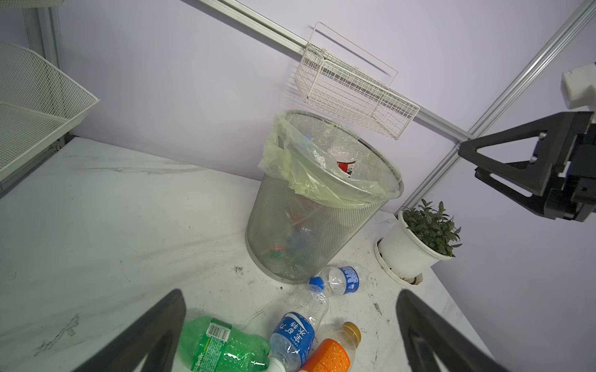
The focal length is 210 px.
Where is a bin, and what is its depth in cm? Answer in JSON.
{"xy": [299, 229], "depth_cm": 37.6}
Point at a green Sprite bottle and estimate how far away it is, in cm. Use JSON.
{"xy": [216, 347], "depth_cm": 28.4}
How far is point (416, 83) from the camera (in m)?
0.623
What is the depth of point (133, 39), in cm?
45.4
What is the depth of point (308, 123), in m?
0.489
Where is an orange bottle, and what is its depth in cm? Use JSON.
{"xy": [332, 358], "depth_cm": 33.7}
